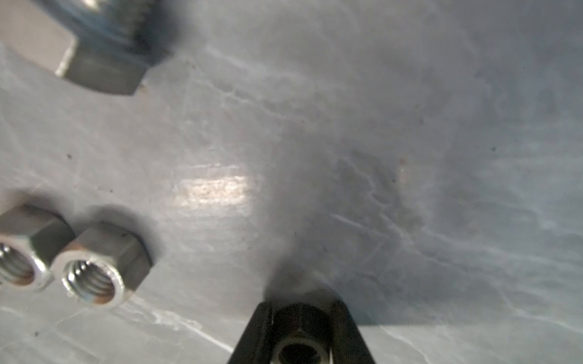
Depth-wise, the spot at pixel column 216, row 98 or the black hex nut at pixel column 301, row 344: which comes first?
the spot at pixel column 216, row 98
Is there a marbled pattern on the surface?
Yes, the grey surface has a marbled pattern with pale veins.
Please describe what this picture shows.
The picture shows a dark gripper holding a dark hex nut above a grey marbled surface, with two silver hex nuts on the left and part of a larger metal fastener in the upper left corner.
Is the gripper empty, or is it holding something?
The gripper appears to be holding a dark nut between its fingers.
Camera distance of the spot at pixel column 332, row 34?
6.0 cm
